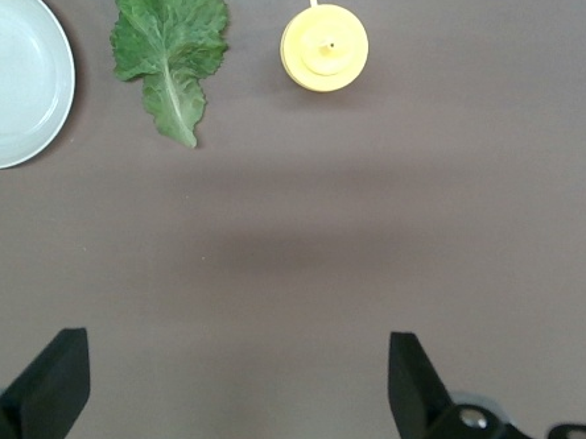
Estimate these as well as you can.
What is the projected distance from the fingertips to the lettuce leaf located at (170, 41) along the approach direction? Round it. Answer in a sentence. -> Along the tool axis, the lettuce leaf located at (170, 41) sits beyond the tool tip by 14 in.
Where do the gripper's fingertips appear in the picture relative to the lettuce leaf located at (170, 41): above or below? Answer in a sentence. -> In the picture, the gripper's fingertips are below the lettuce leaf located at (170, 41).
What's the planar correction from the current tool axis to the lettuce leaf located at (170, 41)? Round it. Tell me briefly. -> It's 4 in left and 5 in up.
